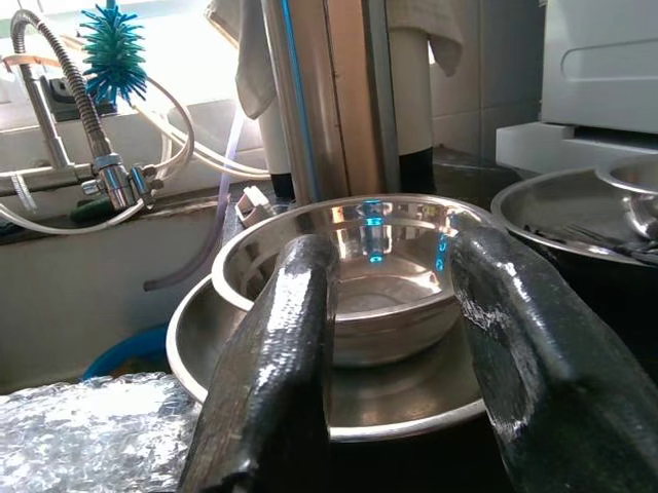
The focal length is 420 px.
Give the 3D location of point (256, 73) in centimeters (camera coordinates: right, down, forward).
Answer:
(-7.0, -17.0, 41.9)

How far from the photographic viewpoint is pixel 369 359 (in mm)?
162

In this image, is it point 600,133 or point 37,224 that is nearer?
point 600,133

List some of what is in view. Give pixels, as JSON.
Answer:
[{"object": "bowl", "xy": [345, 277]}]

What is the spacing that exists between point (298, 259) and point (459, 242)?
35 millimetres

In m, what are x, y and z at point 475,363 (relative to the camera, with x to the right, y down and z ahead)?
(0.031, 0.026, 0.084)

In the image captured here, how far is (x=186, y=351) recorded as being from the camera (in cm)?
17.6

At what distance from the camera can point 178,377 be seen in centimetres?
15.6

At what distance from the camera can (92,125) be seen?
0.381 metres

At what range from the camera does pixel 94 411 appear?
167 mm

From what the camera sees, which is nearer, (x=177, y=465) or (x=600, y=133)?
(x=177, y=465)

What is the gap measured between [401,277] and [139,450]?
5.73 inches

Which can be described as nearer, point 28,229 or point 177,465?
point 177,465

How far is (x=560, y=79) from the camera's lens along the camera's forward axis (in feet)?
1.381

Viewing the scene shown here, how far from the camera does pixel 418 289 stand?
0.213m

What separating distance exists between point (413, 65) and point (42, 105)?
44.6 cm

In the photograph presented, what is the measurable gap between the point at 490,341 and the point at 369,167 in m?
0.302

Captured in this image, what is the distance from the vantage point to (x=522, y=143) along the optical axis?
0.487m
